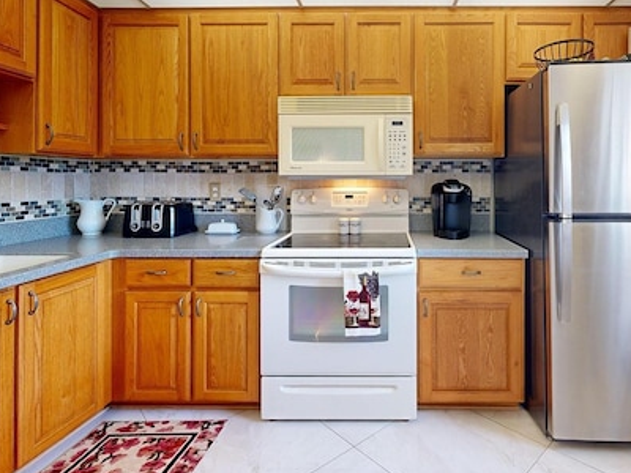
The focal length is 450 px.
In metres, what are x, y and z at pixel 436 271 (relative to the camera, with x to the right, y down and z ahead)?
(0.59, 0.17, 2.13)

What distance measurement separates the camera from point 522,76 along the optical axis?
7.64 ft

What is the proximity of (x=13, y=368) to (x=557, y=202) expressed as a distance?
216cm

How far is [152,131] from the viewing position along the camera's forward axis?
268 centimetres

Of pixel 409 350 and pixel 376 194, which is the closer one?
pixel 409 350

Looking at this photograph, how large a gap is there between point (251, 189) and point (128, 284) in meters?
0.93

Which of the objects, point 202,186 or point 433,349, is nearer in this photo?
point 433,349

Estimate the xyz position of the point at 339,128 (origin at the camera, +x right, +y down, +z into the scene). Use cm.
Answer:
(14, -57, 240)

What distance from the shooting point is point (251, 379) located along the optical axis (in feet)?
7.41

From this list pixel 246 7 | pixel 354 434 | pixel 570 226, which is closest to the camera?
pixel 570 226

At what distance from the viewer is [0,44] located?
6.82ft

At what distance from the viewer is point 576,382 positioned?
177 centimetres

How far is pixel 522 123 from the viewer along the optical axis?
2083 mm

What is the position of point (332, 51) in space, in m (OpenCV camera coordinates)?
(0.10, -1.02, 2.50)

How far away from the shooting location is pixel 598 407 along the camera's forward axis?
1.75 metres

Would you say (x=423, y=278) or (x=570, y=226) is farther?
(x=423, y=278)

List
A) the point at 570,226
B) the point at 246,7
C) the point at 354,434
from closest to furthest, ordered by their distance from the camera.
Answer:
1. the point at 570,226
2. the point at 354,434
3. the point at 246,7

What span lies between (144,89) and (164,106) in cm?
15

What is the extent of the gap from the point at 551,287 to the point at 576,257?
0.16 metres

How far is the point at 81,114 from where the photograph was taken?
2588 mm

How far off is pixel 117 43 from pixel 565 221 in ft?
8.27

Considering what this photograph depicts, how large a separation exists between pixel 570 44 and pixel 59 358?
2.88 meters

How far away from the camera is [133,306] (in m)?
2.34
